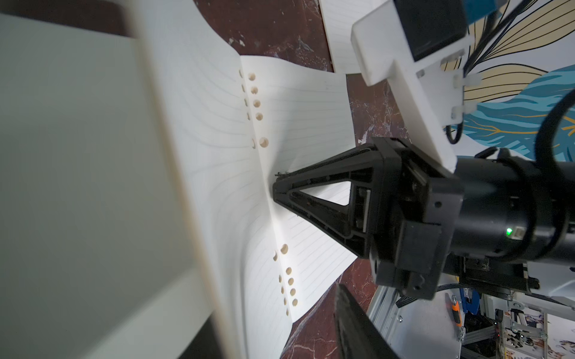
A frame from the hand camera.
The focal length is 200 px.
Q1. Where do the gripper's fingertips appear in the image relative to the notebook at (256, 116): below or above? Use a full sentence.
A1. In the image, the gripper's fingertips are below the notebook at (256, 116).

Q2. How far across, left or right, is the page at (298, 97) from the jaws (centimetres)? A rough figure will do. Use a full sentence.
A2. The horizontal offset in the image from the tool tip to the page at (298, 97) is 1 centimetre to the right.

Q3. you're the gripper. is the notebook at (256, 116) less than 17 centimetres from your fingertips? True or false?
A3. true

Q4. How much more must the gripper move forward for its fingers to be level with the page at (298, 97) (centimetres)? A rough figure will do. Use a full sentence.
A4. For the fingertips to be even with the page at (298, 97), the arm must advance 15 centimetres.

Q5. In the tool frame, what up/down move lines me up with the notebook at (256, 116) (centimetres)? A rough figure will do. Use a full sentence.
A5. The up/down move of the end effector in its own frame that lines it up with the notebook at (256, 116) is 6 centimetres up.

